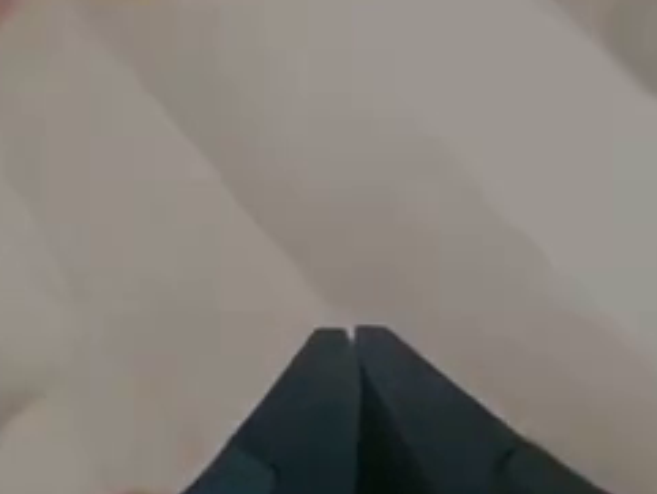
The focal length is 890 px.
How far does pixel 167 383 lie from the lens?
0.750 ft

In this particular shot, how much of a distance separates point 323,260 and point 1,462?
10.3 cm

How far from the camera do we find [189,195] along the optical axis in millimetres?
237

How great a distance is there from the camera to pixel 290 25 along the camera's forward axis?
0.788 feet

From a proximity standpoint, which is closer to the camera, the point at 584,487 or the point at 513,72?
the point at 584,487

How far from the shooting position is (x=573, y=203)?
0.22 meters

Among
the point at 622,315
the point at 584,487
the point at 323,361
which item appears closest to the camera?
the point at 584,487

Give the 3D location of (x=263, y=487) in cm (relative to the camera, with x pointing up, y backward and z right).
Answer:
(-1.8, -6.6, -0.5)

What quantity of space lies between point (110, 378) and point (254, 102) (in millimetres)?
83

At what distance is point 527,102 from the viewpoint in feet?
0.73

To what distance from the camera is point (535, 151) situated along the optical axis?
221 mm

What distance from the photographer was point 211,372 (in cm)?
22.7

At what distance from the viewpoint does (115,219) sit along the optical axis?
0.787ft

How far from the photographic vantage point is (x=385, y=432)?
82mm

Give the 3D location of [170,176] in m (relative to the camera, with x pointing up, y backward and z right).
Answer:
(0.019, -0.239, -0.043)

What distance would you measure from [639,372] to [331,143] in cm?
9.2

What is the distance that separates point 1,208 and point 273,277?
84mm

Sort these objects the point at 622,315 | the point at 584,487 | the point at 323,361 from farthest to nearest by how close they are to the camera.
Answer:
the point at 622,315 > the point at 323,361 > the point at 584,487

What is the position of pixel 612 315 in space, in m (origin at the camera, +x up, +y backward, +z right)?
(-0.016, -0.211, 0.065)

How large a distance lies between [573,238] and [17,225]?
0.491 feet

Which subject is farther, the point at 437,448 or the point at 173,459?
the point at 173,459

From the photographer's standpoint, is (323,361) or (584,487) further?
(323,361)

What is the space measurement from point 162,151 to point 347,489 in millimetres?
185
